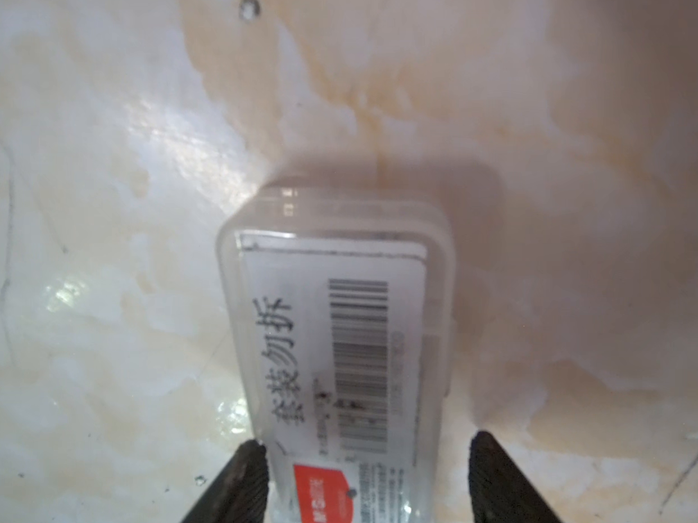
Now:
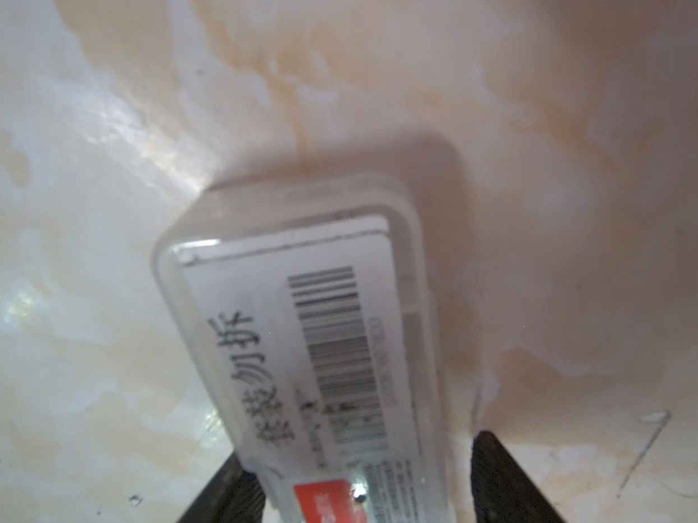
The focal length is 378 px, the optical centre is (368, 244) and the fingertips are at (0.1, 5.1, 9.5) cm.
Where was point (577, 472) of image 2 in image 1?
[619, 485]
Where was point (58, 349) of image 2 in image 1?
[151, 338]
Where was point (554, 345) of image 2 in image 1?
[601, 359]
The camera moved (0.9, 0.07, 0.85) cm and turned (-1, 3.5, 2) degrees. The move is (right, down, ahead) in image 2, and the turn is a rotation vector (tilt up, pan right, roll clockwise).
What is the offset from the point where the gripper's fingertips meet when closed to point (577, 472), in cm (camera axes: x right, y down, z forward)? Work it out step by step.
Same point in image 1: (619, 485)
Lens distortion: small
With the camera's turn undone = (619, 485) rotated by (1, -3.5, -2) degrees = (592, 459)
Shift in x = 592 - 577 = 15 px
Pixels from centre = 592 - 368 = 224 px
Depth = (focal length × move right - pixels from centre × move ahead) / shift = (378 × 0.9 - 224 × 0.85) / 15 = (340.2 - 190.4) / 15 = 149.8 / 15 = 10.0 cm
Right of the camera ≈ 5.5 cm
Down from the camera ≈ 5.6 cm
From the fingertips = (right, down, depth) - fingertips = (5.5, 5.6, 10.0) - (0.1, 5.1, 9.5) = (5.4, 0.5, 0.5) cm
If I closed now, would that point be between the fingertips? no
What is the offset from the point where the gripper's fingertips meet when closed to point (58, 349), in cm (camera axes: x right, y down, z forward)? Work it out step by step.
Same point in image 1: (151, 338)
Lens distortion: small
With the camera's turn undone = (151, 338) rotated by (1, -3.5, -2) degrees = (124, 343)
Shift in x = 124 - 58 = 66 px
Pixels from centre = 124 - 368 = -244 px
Depth = (focal length × move right - pixels from centre × move ahead) / shift = (378 × 0.9 - (-244) × 0.85) / 66 = (340.2 - (-207.4)) / 66 = 547.6 / 66 = 8.3 cm
Right of the camera = (x - centre x) × depth / focal length = (58 - 368) × 8.3 / 378 = -6.8 cm
Down from the camera = (y - centre y) × depth / focal length = (349 - 244) × 8.3 / 378 = 2.3 cm
From the fingertips = (right, down, depth) - fingertips = (-6.8, 2.3, 8.3) - (0.1, 5.1, 9.5) = (-6.9, -2.8, -1.2) cm
If I closed now, would that point be between the fingertips? no
